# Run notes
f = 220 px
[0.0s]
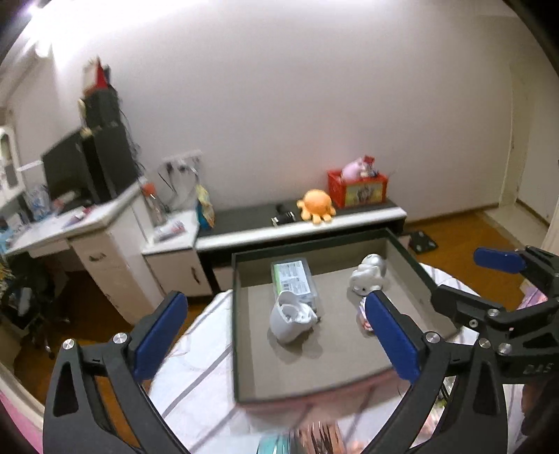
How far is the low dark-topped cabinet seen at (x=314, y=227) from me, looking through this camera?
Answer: 40.9 in
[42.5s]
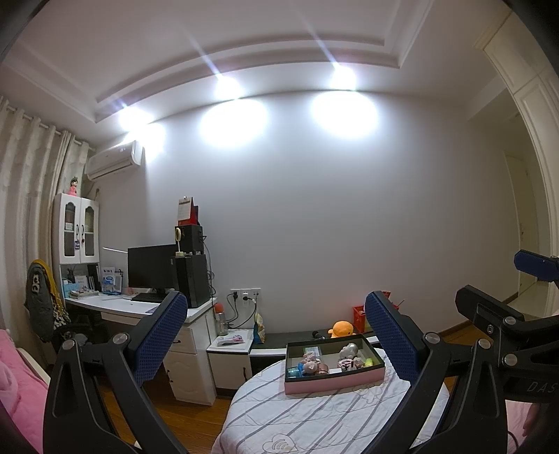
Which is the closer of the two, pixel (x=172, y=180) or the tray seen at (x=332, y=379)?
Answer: the tray seen at (x=332, y=379)
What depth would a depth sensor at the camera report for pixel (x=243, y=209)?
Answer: 66.7 in
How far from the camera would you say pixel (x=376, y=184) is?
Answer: 64.6 in
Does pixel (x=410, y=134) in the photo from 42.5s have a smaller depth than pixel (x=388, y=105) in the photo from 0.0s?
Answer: no
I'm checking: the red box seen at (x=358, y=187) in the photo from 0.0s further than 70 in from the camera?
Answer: no
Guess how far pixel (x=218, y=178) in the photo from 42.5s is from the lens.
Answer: 68.2 in
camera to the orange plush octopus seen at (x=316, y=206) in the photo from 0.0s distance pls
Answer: 41.6 in
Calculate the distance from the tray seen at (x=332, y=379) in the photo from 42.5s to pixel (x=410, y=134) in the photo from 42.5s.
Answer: 84.3 in
